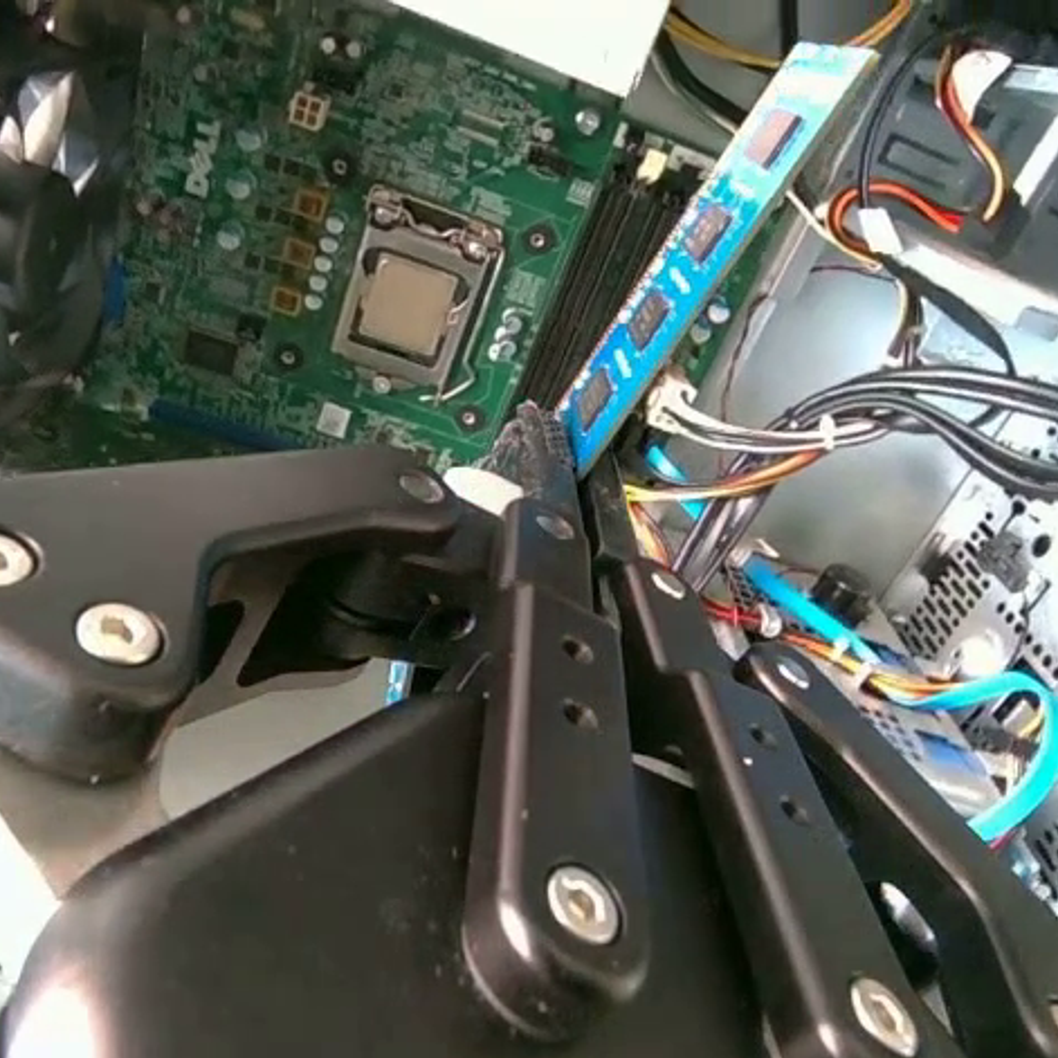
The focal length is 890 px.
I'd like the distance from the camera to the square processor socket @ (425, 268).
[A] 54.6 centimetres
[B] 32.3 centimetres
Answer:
B
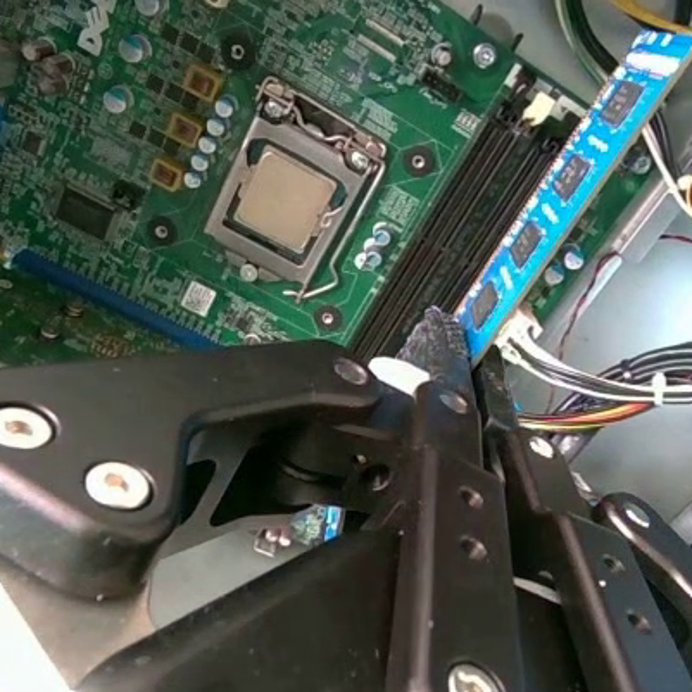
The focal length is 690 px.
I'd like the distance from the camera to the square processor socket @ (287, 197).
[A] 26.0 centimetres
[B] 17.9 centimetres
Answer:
A
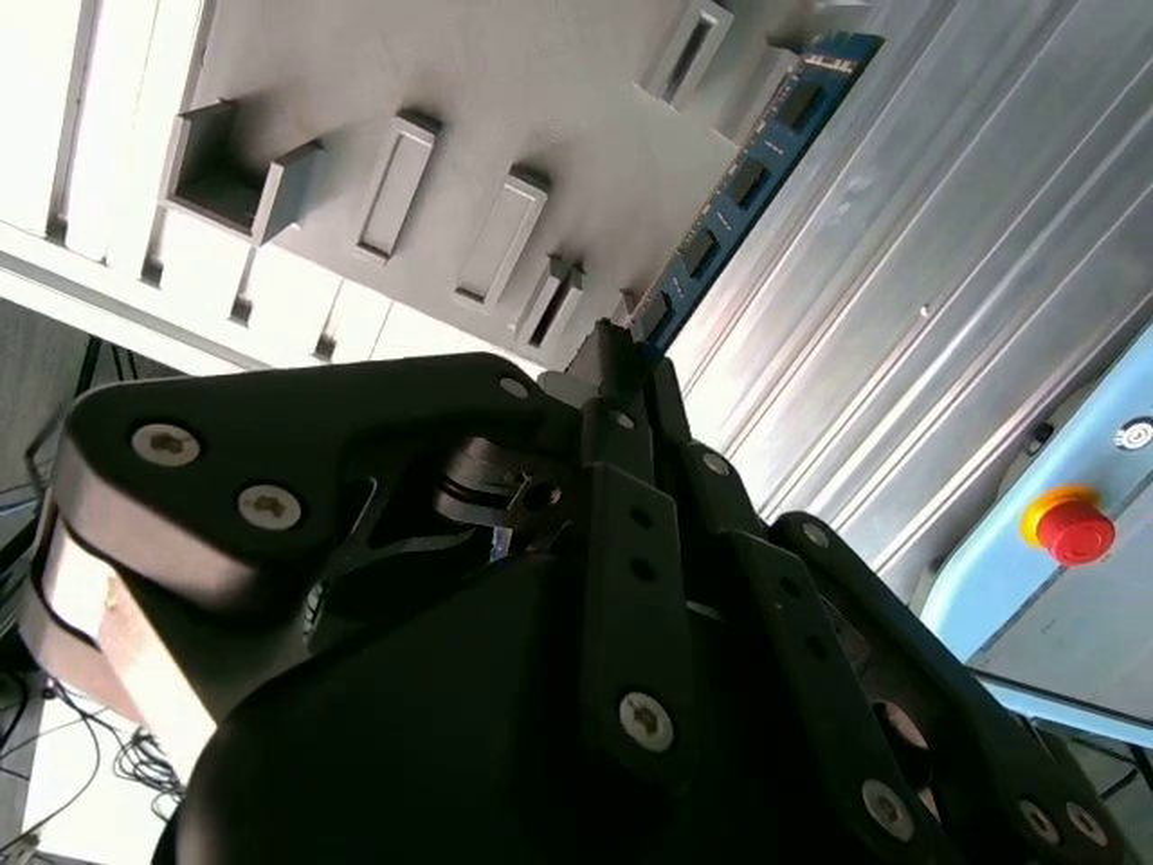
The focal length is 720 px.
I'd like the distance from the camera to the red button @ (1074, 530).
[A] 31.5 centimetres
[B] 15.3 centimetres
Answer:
A
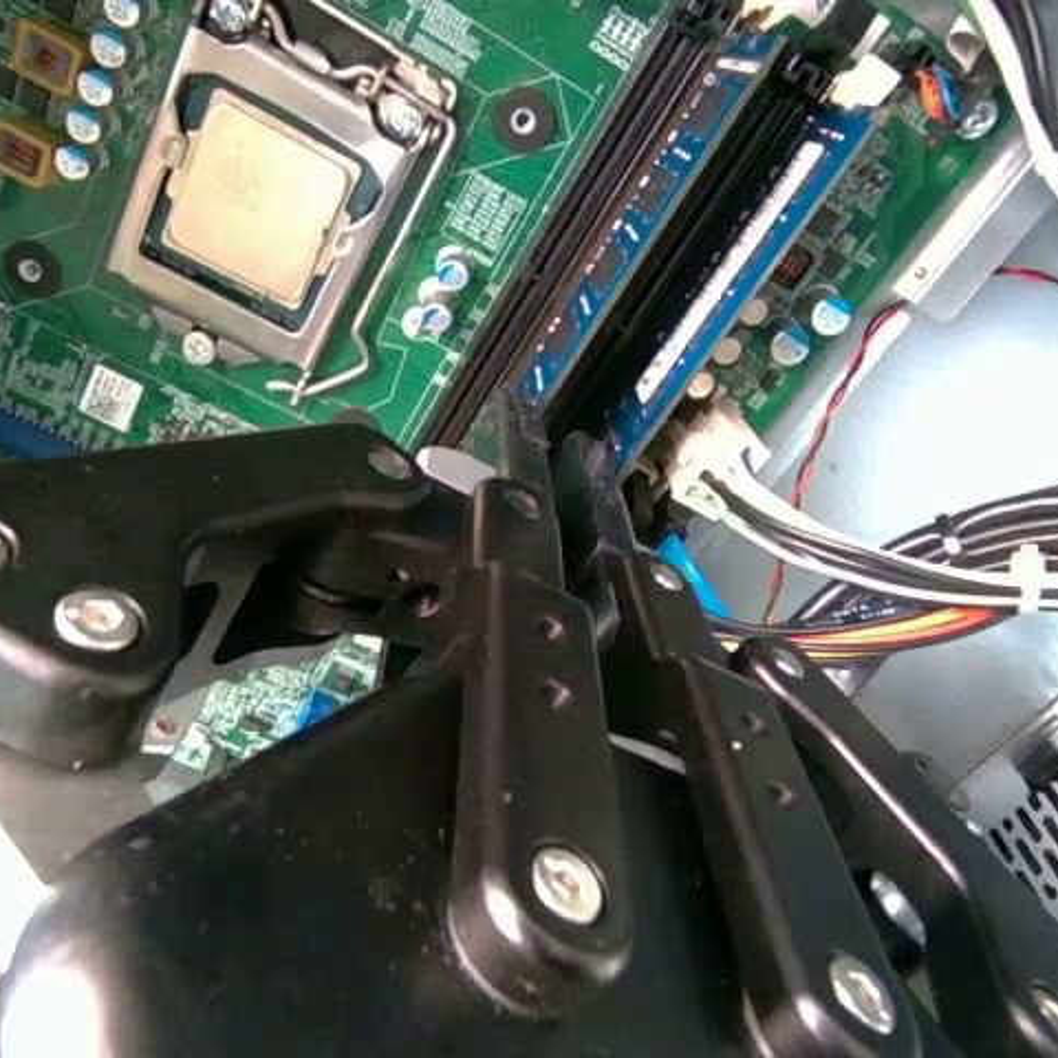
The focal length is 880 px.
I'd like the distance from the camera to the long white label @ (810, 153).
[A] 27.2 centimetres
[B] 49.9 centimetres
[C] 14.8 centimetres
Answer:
C
